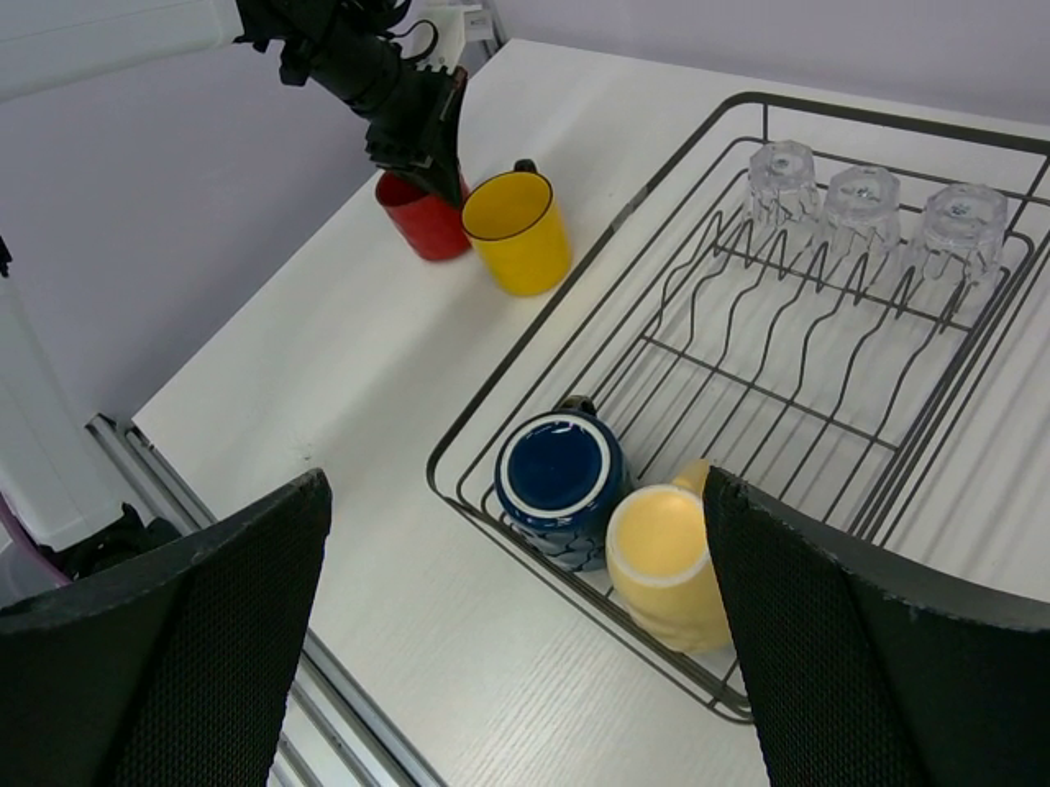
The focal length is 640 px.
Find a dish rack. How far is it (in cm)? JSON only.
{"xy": [822, 376], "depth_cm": 48.3}
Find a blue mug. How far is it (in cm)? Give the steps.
Location: (563, 476)
Edge pixels: (512, 523), (624, 461)
Size in pixels = √((624 - 512)² + (523 - 461)²) = 128 px
Actual size ≈ 7.7 cm
Depth = focal length · actual size / size in pixels = 640 · 7.7 / 128 = 38.5 cm
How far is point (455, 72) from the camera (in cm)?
54.1
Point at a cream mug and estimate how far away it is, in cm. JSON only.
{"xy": [658, 553], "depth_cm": 32.9}
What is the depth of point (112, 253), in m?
0.694
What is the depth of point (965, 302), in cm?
47.0
